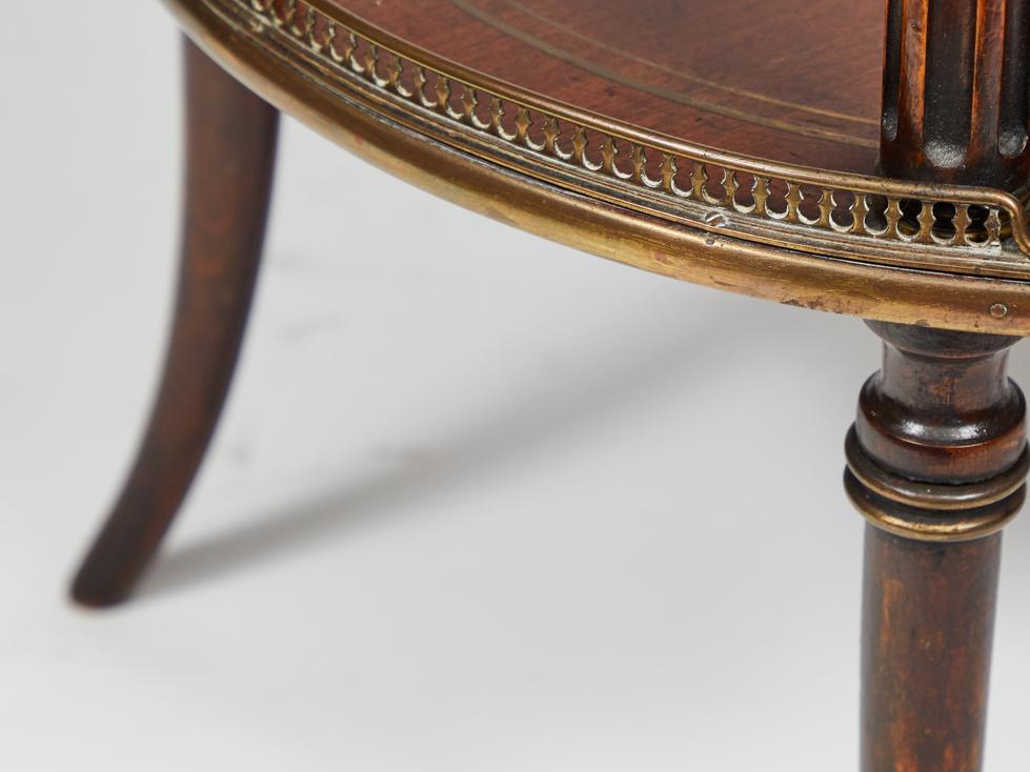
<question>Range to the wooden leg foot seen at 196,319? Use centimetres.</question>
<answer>128.6</answer>
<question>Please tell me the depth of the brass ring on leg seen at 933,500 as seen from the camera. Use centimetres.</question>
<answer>101.9</answer>
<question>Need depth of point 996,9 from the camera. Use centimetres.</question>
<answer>94.6</answer>
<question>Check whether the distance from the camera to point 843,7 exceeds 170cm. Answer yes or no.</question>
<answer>No</answer>
